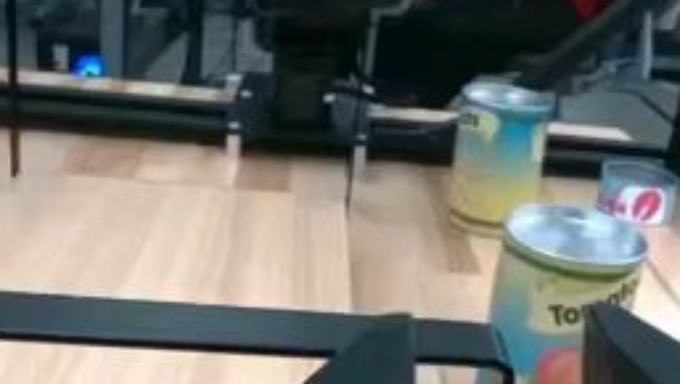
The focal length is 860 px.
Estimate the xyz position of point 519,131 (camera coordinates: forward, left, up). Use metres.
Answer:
(0.625, -0.134, 0.045)

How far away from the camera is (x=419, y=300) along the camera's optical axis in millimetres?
527

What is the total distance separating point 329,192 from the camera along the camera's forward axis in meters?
0.686

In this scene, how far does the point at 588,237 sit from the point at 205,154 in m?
0.426

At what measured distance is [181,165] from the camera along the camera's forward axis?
28.05 inches

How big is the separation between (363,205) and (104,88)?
35.2cm

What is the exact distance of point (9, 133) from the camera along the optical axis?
29.01 inches

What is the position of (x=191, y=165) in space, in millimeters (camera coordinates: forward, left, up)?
(715, 119, 22)

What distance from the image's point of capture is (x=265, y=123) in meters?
0.765

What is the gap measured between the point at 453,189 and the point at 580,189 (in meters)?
0.157

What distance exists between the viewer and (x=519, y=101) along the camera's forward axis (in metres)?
0.627

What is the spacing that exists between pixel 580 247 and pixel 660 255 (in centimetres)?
28.5

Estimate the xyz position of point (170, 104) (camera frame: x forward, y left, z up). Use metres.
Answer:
(0.813, 0.154, 0.081)

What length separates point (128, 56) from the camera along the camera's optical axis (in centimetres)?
252.0

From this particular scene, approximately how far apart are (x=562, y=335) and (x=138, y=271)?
20.8 cm

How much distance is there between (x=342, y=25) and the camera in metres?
0.730

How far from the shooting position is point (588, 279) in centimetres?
36.9
